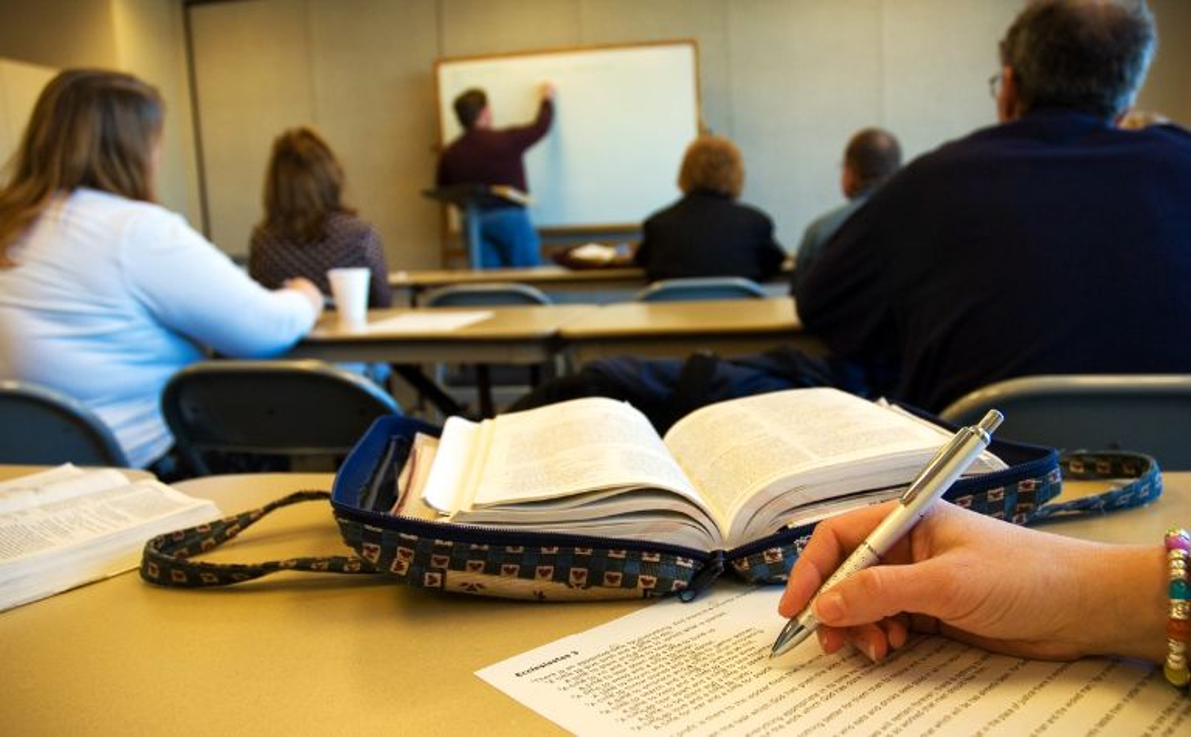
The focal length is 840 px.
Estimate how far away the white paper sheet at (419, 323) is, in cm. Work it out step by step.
Opposite edges: (368, 323), (489, 319)
Actual size ≈ 32.1 cm
Size in pixels = √((489 - 368)² + (323 - 319)²) = 121 px
Depth = focal length · actual size / size in pixels = 840 · 32.1 / 121 = 222.8 cm
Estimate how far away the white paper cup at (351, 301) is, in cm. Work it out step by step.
Opposite edges: (349, 267), (349, 326)
Actual size ≈ 15.6 cm
Size in pixels = 326 - 267 = 59 px
Depth = focal length · actual size / size in pixels = 840 · 15.6 / 59 = 222.1 cm
